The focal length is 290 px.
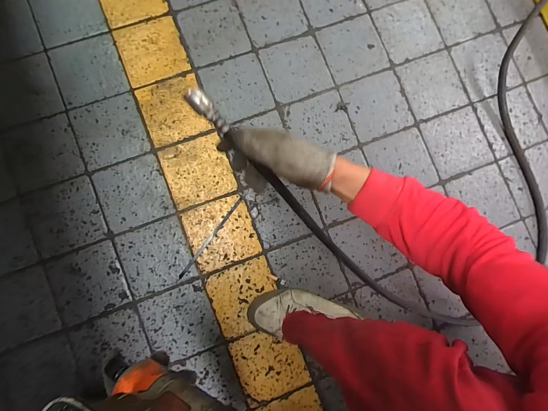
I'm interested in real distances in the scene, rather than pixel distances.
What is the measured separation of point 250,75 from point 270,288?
0.501m

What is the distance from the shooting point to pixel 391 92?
0.710 metres

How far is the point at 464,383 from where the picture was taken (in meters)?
0.215

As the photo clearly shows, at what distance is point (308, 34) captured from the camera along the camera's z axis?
2.312ft

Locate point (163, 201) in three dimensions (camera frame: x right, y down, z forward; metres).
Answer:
(-0.247, -0.010, 0.641)

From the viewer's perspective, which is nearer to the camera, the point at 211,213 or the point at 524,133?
the point at 211,213

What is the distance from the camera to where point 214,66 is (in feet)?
2.224

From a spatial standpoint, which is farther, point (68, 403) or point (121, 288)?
point (121, 288)

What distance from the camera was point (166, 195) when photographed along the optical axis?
642 mm

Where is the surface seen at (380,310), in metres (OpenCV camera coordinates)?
(0.243, 0.240, 0.656)

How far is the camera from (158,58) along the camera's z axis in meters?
0.664

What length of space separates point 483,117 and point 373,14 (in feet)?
1.226

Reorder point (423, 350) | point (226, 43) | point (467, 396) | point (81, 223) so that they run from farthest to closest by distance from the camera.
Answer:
point (226, 43) > point (81, 223) > point (423, 350) > point (467, 396)

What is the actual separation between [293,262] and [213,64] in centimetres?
50.1

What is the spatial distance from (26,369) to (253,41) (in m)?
0.855

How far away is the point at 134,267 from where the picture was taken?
616 millimetres

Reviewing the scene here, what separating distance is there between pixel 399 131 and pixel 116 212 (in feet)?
2.238

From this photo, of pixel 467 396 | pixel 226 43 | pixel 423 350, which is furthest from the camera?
pixel 226 43

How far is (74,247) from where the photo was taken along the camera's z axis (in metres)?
0.598

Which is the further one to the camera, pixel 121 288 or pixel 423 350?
pixel 121 288

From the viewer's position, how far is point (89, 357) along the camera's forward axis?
57.5cm

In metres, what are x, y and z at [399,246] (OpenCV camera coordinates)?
(0.176, 0.058, 0.404)

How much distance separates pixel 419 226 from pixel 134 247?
1.813 ft
